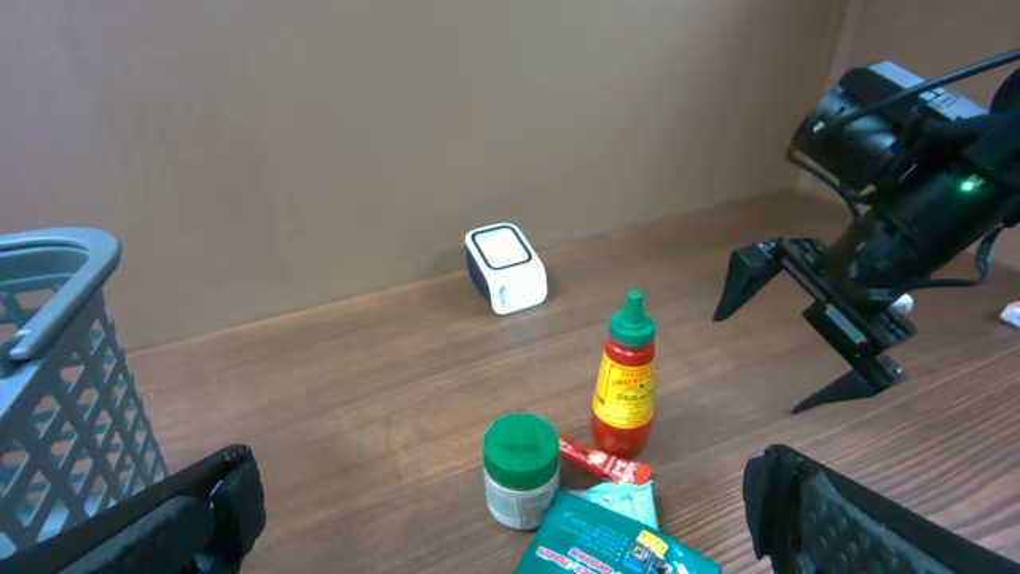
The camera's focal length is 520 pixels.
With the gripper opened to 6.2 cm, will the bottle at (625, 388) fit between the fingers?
Yes.
